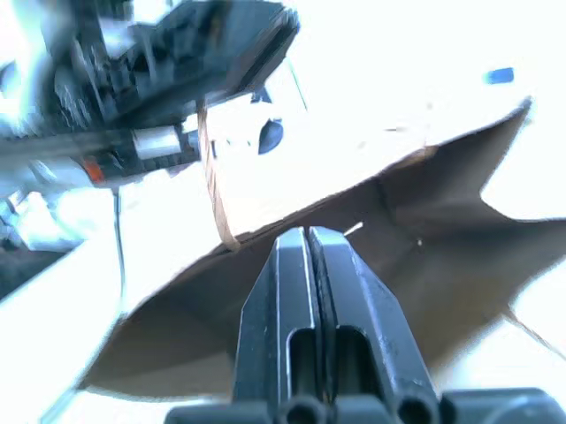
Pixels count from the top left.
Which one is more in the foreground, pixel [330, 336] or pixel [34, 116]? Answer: pixel [330, 336]
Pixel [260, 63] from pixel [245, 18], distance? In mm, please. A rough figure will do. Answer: 13 millimeters
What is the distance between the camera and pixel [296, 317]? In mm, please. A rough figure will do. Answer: 62 millimeters
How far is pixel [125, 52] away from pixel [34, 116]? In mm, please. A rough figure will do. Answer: 51 millimeters
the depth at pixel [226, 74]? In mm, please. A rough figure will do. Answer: 104 millimeters
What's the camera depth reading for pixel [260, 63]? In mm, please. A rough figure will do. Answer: 104 millimeters
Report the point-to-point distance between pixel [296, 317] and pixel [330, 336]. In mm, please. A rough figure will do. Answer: 7 millimeters
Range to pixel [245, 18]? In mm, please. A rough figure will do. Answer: 96 millimeters
